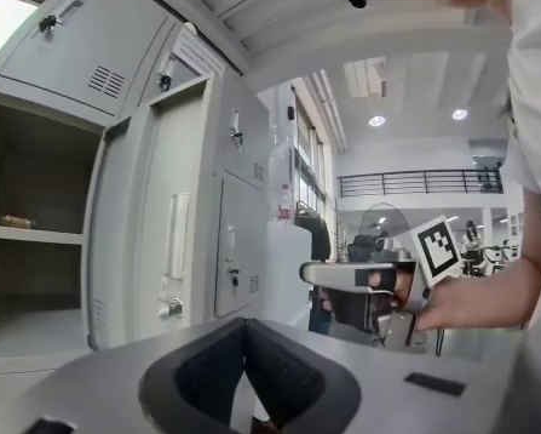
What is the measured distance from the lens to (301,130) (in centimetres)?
434.7

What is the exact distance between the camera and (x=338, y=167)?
6.315 metres

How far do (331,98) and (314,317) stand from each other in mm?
4989

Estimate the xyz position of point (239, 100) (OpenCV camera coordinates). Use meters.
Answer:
(-0.109, -0.457, 0.646)

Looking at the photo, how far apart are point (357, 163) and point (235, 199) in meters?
6.432

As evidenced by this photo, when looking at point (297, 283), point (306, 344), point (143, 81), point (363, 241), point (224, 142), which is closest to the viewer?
point (306, 344)

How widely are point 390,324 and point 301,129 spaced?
4.806 m

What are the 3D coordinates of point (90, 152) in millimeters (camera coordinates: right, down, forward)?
(-436, -174, 313)

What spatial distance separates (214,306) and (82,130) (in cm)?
53.9

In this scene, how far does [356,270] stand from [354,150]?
694.6 centimetres

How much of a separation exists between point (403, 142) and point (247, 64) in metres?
5.857

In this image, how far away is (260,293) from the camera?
707 millimetres

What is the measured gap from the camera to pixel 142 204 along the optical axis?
201 millimetres

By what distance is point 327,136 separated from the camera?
18.058 ft

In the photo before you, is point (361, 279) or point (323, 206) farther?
point (323, 206)

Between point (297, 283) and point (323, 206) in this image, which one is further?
point (323, 206)

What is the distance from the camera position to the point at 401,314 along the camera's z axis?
0.567 ft

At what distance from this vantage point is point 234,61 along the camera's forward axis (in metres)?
1.322

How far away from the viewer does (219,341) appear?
0.238 feet

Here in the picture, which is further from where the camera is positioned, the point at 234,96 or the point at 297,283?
the point at 297,283

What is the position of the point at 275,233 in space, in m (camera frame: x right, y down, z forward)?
(0.022, 0.071, 0.795)

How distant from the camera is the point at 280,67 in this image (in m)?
1.358

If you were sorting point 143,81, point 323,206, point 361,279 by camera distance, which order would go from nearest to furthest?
point 361,279 → point 143,81 → point 323,206
